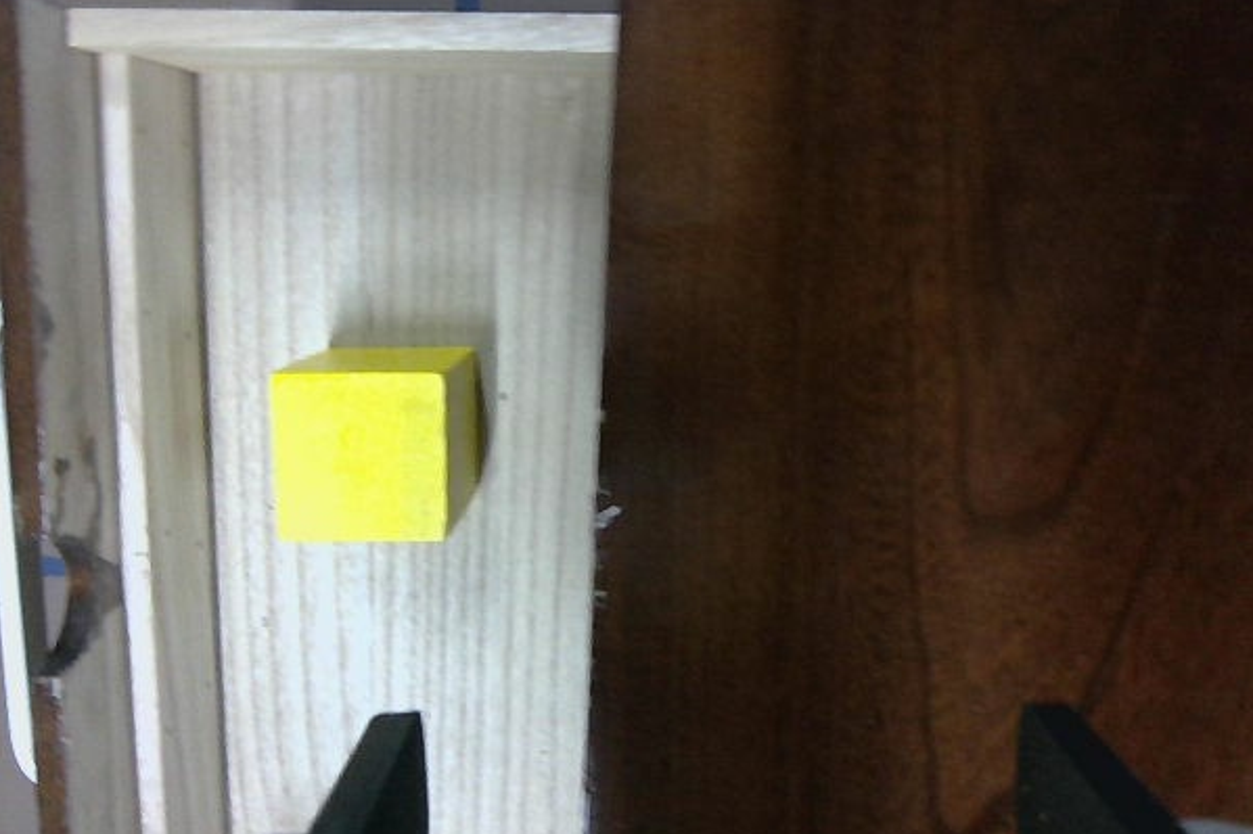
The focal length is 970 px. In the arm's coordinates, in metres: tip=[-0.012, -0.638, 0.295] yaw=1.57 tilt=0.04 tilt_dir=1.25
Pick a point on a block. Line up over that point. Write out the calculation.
Block: at (375, 425)
Where the gripper would land: (681, 574)
Error right in the image ≈ -0.083 m
Error up in the image ≈ 0.032 m
Image right, in the arm's axes = (cos(yaw), sin(yaw)) = (cos(1.57), sin(1.57)) = (0.001, 1.000)
Image up, in the arm's axes = (-sin(yaw), cos(yaw)) = (-1.000, 0.001)
Move = error right * image right + error up * image up = -0.083 * (0.001, 1.000) + 0.032 * (-1.000, 0.001) = (-0.032, -0.083) m
Goal = tip + move = (-0.012, -0.638) + (-0.032, -0.083) = (-0.044, -0.721) m
Length of the move = sqrt((-0.032)^2 + (-0.083)^2) = 0.089 m
Already lined up (within 0.02 m)? 0.089 >= 0.02, so no
